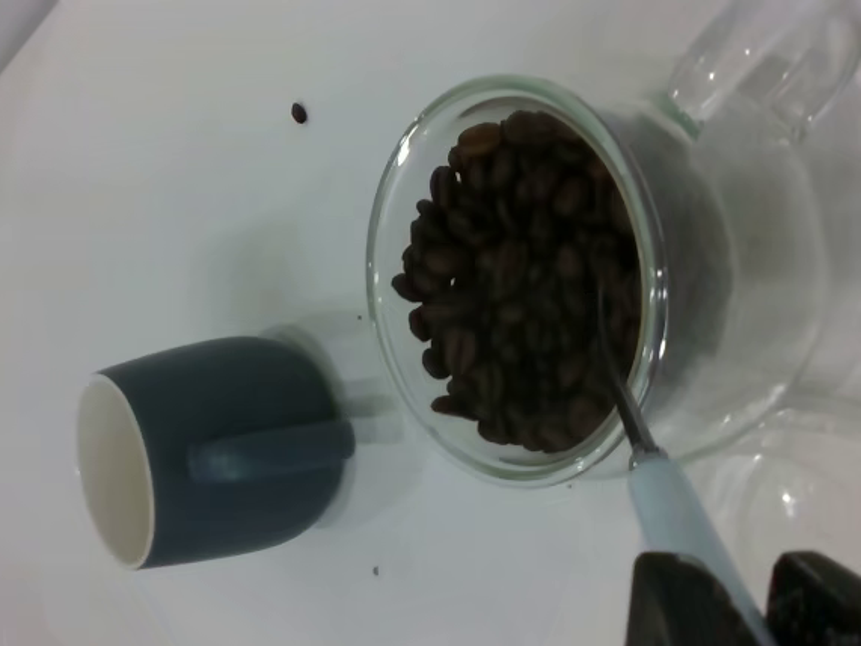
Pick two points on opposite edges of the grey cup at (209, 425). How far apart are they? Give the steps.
Physical size ≈ 8.8 cm
Edge pixels: (192, 344), (237, 553)
Size in the image = √((237 − 192)² + (553 − 344)²) = 214 px
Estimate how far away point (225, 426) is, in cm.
34.5
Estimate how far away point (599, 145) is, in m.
0.189
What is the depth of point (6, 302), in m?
0.722
